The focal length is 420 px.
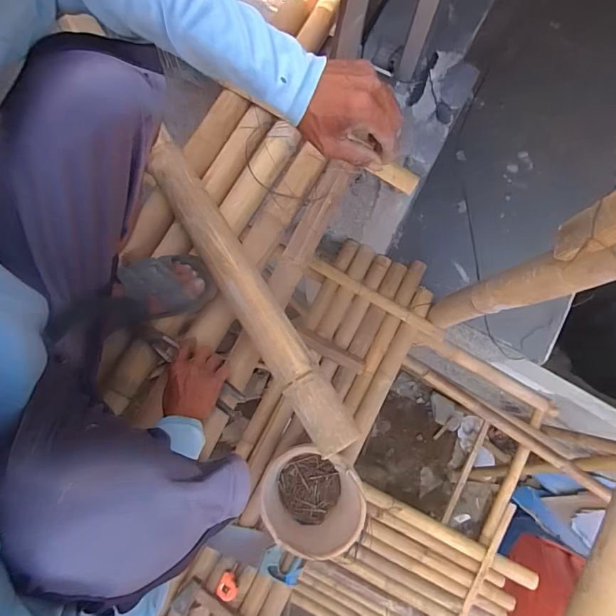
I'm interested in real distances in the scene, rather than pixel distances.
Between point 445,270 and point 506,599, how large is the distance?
160.7 cm

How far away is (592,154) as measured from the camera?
1.613m

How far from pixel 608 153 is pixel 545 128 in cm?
24.9

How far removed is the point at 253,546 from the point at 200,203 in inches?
41.04

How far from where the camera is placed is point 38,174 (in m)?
0.380

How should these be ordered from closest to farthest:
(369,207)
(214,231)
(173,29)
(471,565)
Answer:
(173,29) → (214,231) → (369,207) → (471,565)

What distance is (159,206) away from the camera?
0.754 m

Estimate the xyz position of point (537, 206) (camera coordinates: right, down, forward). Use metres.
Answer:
(0.891, -0.394, 1.617)

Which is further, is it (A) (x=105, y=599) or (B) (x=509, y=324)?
(B) (x=509, y=324)

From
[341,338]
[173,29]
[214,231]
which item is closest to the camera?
[173,29]

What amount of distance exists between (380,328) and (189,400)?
88.8cm

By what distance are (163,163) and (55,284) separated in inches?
14.20

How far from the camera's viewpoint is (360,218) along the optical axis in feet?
4.173

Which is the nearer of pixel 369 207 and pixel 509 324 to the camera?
pixel 369 207

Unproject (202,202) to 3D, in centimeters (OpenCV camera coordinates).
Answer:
(-17.7, -17.7, 70.0)

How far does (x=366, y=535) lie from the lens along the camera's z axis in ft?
6.567

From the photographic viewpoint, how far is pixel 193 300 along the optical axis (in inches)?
27.64

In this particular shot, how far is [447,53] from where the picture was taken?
3.007 ft

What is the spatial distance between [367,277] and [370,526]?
4.266ft

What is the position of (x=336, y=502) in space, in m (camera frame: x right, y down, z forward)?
(0.086, 0.596, 1.277)

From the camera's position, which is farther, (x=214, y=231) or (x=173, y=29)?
(x=214, y=231)

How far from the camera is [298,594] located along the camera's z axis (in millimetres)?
2455

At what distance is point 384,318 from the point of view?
1.402 m
